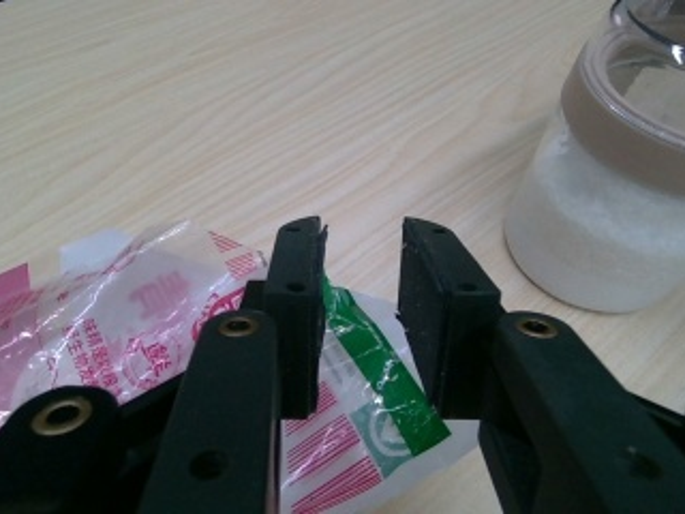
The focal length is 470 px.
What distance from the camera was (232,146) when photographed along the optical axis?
27.0 centimetres

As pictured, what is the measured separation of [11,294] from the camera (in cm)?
17.5

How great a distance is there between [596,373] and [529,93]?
0.28 metres

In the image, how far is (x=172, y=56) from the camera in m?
0.32

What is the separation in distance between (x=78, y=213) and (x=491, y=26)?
309 millimetres

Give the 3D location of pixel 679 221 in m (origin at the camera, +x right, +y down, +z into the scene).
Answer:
(0.112, -0.012, 0.156)

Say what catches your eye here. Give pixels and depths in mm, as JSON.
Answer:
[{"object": "packet", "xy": [93, 354], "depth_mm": 150}, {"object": "jar", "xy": [658, 161], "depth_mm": 142}]

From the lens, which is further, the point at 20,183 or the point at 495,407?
the point at 20,183

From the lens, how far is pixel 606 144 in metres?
0.15

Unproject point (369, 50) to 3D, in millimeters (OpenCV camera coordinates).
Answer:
(19, -146, 328)

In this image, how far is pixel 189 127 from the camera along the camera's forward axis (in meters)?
0.28

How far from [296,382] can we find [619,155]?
129 millimetres

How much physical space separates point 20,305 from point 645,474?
18.5 centimetres

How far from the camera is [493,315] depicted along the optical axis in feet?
0.26

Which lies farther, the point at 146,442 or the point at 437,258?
the point at 437,258

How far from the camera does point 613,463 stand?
0.05 meters

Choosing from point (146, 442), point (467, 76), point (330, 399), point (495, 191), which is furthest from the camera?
point (467, 76)

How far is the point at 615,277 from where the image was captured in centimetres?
18.6
